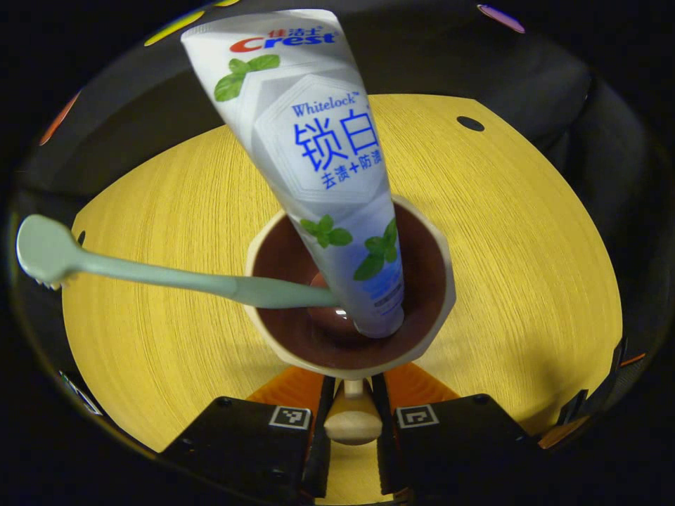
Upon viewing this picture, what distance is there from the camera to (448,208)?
25.7cm

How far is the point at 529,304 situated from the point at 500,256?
3.28 inches

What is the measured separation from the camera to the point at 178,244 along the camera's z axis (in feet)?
0.854

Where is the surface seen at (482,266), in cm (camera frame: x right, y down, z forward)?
(16.9, 1.6, 22.4)

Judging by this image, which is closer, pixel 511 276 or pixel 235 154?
pixel 511 276

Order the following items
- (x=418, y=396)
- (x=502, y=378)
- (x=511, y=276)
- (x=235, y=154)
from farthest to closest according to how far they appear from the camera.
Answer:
(x=235, y=154) → (x=511, y=276) → (x=502, y=378) → (x=418, y=396)

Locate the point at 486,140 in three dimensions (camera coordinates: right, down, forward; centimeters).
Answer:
(28.6, -25.6, 31.8)

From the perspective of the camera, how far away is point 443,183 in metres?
0.273

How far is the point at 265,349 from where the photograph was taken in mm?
204

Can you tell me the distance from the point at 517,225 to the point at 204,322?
43.1 centimetres

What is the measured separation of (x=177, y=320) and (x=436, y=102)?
0.677 m

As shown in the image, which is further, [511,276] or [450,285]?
[511,276]

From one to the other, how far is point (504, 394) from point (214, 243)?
42.0 centimetres

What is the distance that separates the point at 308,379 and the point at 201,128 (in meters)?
0.496

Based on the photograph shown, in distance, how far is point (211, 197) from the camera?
28.9cm

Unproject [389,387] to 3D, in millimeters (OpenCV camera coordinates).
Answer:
(20, 63, 75)

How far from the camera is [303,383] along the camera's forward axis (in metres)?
0.082

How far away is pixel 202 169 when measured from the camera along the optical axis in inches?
12.59

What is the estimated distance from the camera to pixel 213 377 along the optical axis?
190 millimetres

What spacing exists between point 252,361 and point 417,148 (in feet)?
1.302

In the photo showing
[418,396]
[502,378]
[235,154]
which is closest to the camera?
[418,396]

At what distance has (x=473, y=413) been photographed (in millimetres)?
48

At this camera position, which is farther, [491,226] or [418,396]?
[491,226]
